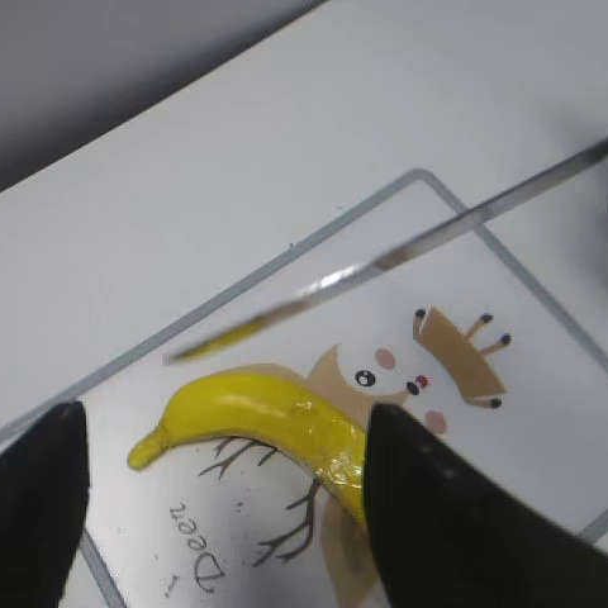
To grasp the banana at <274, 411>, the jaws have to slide right.
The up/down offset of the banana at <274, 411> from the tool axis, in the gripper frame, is 0.098 meters down.
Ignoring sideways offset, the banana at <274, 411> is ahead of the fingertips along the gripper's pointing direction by 0.173 meters.
